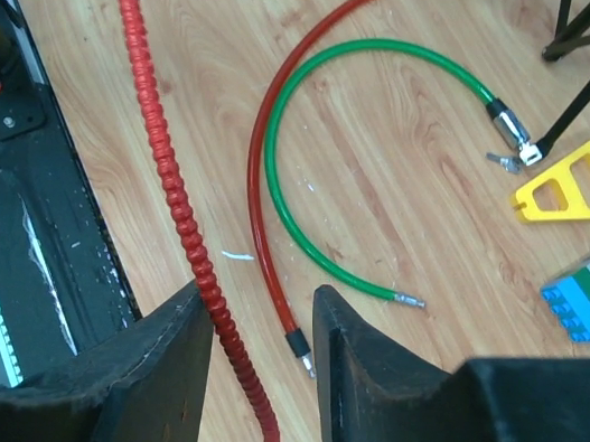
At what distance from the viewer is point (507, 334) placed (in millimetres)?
489

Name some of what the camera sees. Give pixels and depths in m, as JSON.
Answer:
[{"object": "key", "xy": [502, 162], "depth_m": 0.536}]

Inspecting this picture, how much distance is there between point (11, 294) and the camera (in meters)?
0.462

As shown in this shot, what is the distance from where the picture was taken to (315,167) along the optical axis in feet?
1.709

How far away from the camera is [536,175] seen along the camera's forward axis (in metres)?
0.534

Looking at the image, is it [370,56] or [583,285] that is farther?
[370,56]

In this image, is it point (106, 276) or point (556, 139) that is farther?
point (556, 139)

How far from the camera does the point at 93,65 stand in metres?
0.535

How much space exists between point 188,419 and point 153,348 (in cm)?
2.9

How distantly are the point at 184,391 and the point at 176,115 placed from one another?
1.514 ft

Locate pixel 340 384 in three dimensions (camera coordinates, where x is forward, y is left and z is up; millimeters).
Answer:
(77, -7, -27)

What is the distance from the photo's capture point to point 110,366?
0.257 feet

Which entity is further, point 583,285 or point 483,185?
point 483,185

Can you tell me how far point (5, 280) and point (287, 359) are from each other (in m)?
0.291

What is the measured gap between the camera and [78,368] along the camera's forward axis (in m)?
0.077

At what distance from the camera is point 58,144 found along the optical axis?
1.664 ft

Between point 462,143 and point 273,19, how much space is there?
0.854ft

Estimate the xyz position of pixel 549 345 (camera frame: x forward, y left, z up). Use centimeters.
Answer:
(48.9, -25.7, -12.6)
